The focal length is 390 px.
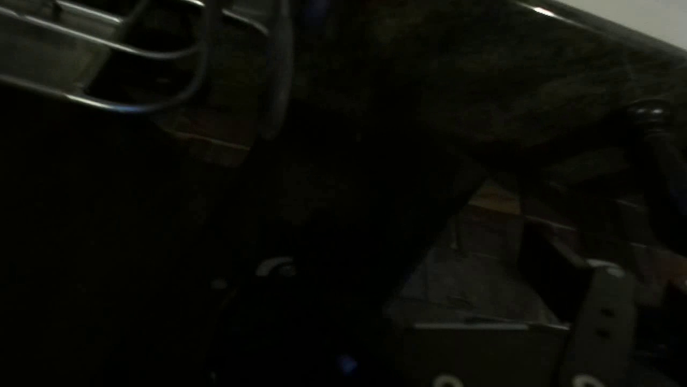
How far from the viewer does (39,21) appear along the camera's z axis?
183 millimetres

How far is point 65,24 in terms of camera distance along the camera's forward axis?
0.633 feet

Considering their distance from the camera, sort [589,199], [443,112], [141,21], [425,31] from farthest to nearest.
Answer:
[589,199] > [443,112] > [425,31] > [141,21]

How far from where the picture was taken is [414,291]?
0.273 meters

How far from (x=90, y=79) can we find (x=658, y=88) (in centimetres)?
35.7

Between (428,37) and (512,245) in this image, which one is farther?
(512,245)

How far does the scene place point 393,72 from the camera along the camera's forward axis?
0.941ft

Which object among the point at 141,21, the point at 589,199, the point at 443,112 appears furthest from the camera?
the point at 589,199

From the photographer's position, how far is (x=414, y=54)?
0.273 m

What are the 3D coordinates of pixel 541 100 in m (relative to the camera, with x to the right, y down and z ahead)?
(0.148, -0.072, 0.299)

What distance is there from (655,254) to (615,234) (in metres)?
0.043

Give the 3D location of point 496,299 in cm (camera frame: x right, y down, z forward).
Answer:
(11.0, 7.7, 28.8)

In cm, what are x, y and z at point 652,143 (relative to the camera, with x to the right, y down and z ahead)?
(22.2, -3.7, 28.5)

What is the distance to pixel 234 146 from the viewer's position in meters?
0.293

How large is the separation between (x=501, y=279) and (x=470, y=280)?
28mm

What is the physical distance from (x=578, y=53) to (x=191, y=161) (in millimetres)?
274

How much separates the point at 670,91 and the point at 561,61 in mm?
88

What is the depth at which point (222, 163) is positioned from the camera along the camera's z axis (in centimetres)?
28.1

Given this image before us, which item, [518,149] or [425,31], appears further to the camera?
[518,149]

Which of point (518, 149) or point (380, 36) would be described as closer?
point (380, 36)

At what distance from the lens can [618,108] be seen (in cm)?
29.9

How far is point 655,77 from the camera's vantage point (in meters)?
0.277

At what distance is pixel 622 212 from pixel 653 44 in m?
0.183
